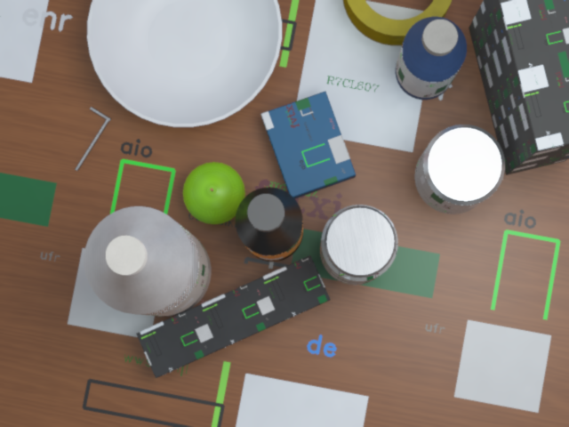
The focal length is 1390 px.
For this photo, is pixel 109,49 or the bottle at 146,263 closer to the camera? Reply in plain English.

The nearer to the camera, of pixel 109,49 and the bottle at 146,263, is the bottle at 146,263.

Is the jar at 358,245 more than 0.5 m from where the picture was taken? True or false?

true

Give me the range from the camera to pixel 286,286. In m, please. Reply in plain English.

Judging by eye, pixel 286,286 is 1.33 m from the camera.

From where this photo was taken, how far away is the box at 233,317 in m? Reply in plain English.

The box at 233,317 lies at roughly 1.32 m from the camera.

Range to pixel 556,13 in m? Reply in plain English.

The distance between the lens and pixel 556,13 is 1.19 m.

What's the depth to pixel 430,236 in m? Reply in plain English.

Measured from the camera, pixel 430,236 is 1.36 m away.

Tell me how far into the scene pixel 478,200 sits, measured from the camera. In m, please. Reply in plain English.

Pixel 478,200 is at a depth of 1.26 m.

depth of pixel 425,418
In m, please. Reply in plain English.

Along the camera's viewing axis, pixel 425,418 is 1.35 m out.

